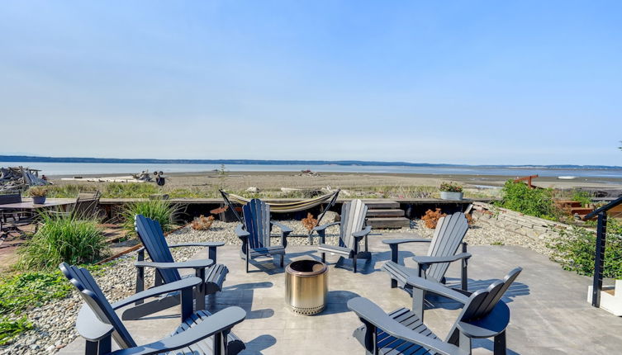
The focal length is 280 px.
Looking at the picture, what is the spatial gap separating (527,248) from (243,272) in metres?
4.43

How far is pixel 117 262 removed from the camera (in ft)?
12.6

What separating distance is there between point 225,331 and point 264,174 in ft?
92.6

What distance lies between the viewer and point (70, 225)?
155 inches

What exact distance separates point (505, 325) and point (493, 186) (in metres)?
22.9

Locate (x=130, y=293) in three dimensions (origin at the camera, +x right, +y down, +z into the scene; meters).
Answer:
(-1.88, 1.21, 2.95)

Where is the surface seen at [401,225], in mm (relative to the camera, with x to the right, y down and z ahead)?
(2018, 1073, 6309)

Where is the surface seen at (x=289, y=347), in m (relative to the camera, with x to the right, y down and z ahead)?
(-0.15, 1.19, 1.99)

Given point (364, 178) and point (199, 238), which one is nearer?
point (199, 238)

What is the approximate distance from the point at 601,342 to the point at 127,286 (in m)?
4.28

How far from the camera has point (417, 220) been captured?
721 centimetres

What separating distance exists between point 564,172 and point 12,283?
222 feet

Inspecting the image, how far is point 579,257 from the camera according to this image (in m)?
3.66

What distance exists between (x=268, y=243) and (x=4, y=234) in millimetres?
5135

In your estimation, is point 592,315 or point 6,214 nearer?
point 592,315

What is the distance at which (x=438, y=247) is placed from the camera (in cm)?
284

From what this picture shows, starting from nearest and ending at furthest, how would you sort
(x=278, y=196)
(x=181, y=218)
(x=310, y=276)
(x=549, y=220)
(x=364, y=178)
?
(x=310, y=276), (x=549, y=220), (x=181, y=218), (x=278, y=196), (x=364, y=178)

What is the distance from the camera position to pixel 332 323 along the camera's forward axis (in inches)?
91.0

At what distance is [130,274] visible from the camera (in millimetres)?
3473

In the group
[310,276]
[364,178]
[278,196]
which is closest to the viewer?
[310,276]

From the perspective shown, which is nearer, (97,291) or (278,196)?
(97,291)

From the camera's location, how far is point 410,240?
321 cm

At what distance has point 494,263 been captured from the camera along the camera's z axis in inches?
152
